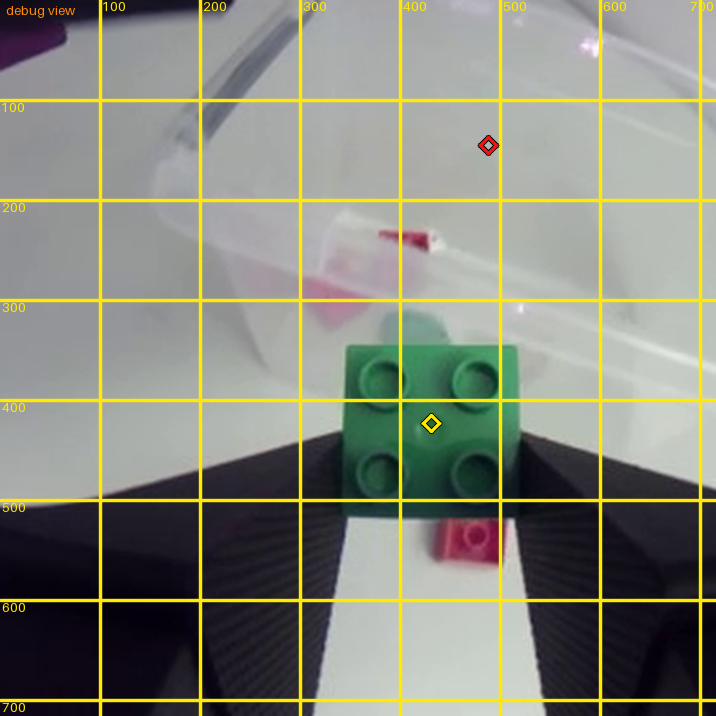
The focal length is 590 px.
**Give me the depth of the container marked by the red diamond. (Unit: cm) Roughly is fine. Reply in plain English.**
I'd say 34 cm.

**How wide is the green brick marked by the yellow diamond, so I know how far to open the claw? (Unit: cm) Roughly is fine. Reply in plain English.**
About 3 cm.

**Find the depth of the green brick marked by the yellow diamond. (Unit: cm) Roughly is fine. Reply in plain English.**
I'd say 10 cm.

